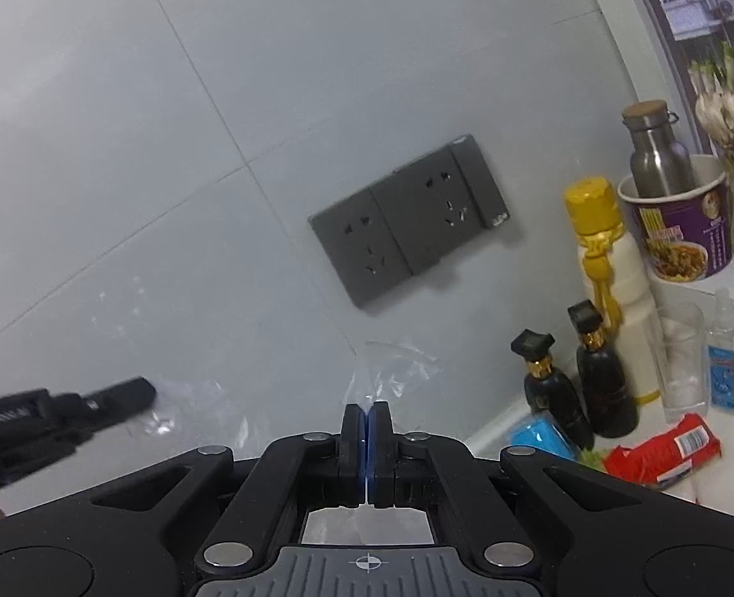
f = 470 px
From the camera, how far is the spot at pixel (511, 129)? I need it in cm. 44.3 cm
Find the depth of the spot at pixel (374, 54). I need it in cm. 38.9 cm
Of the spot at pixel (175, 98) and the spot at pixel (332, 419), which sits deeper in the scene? The spot at pixel (332, 419)
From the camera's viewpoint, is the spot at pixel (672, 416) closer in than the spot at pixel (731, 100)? No
